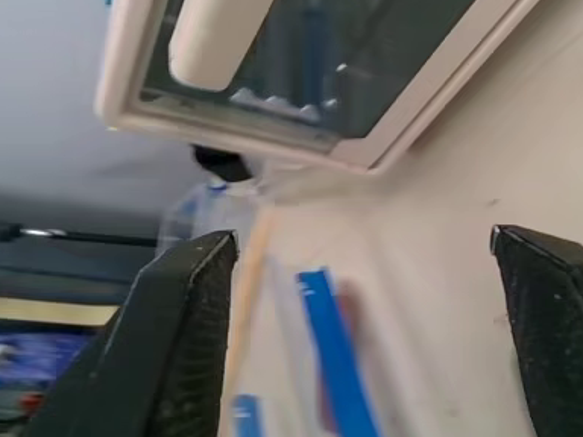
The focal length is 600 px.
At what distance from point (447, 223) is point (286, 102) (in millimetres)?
118

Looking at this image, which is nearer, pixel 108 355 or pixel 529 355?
pixel 108 355

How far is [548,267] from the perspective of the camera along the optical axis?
0.077 m

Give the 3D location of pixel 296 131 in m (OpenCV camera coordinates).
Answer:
(0.003, -0.051, 0.350)

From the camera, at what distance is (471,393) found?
30.2 centimetres

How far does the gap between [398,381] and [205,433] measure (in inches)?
12.17

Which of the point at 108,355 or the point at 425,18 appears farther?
the point at 425,18

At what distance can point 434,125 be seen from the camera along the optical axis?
0.385m

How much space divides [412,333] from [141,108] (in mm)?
204

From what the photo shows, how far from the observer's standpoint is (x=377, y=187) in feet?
1.464

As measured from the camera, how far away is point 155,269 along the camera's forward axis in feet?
0.263

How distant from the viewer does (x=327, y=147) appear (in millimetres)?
355

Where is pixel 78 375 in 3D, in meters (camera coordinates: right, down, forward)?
(-0.022, 0.017, 0.065)

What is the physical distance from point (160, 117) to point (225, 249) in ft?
0.789

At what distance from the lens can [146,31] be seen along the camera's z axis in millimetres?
259

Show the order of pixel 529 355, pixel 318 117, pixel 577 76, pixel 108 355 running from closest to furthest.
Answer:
pixel 108 355, pixel 529 355, pixel 577 76, pixel 318 117

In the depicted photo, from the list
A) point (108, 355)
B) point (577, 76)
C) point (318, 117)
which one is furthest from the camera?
point (318, 117)

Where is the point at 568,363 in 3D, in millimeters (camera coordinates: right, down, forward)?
(34, 18, 72)

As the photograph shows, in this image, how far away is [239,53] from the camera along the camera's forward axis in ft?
0.821

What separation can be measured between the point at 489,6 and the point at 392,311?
20.0 centimetres

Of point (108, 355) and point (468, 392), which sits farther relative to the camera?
point (468, 392)

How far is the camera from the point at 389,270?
0.406 meters

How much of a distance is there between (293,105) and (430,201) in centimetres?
10.8
